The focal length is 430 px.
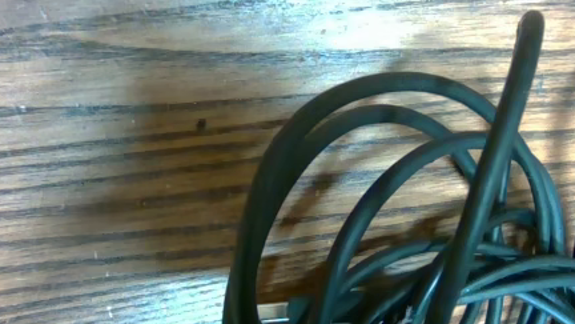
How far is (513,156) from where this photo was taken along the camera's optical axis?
0.11m

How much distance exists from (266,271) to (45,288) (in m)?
0.05

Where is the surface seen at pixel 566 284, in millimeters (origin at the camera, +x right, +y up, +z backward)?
(76, -33, -108)

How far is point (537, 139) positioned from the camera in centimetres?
11.9

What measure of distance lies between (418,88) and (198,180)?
0.196ft

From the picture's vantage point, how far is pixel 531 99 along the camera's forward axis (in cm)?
11.6

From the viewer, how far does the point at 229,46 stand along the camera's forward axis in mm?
104

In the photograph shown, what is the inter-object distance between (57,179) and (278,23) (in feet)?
0.20

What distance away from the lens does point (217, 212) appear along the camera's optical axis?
0.361ft

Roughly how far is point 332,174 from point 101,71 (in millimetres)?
58

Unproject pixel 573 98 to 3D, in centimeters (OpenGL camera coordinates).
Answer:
(8.3, 1.9, -11.8)

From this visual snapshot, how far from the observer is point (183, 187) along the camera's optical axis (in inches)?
4.25

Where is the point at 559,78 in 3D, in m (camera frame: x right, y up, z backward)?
(0.078, 0.024, -0.116)

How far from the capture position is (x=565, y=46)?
0.377 ft

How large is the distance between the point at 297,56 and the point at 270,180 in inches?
1.20

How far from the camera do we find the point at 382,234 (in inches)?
4.60

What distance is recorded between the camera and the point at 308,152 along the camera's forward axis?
0.357 feet

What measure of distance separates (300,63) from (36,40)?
0.185 ft
